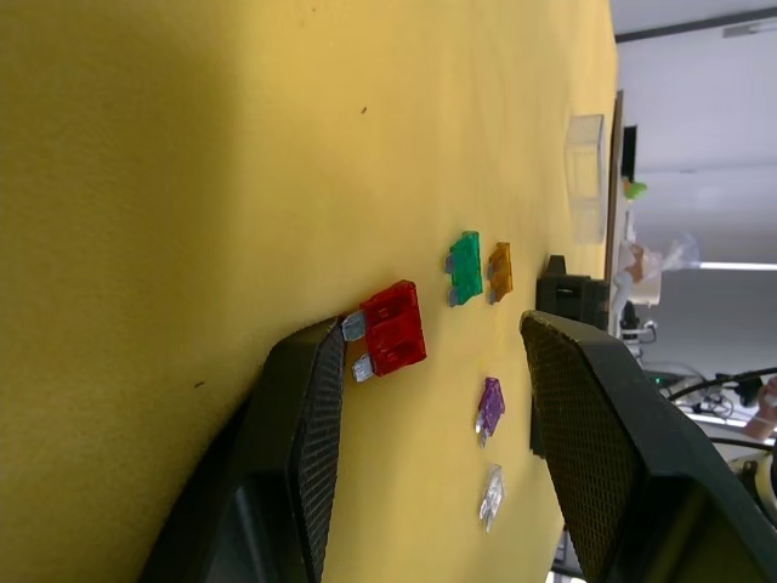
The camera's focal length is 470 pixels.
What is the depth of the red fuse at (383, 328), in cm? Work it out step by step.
Physical size ≈ 1.7 cm
Edges: (375, 295), (394, 369)
Apparent size = √((394 − 375)² + (369 − 295)²) = 76 px
Depth = focal length × physical size / apparent size = 470 × 1.7 / 76 = 10.5 cm
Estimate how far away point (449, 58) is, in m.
0.130
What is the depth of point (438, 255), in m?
0.131
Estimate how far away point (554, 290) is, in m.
0.249
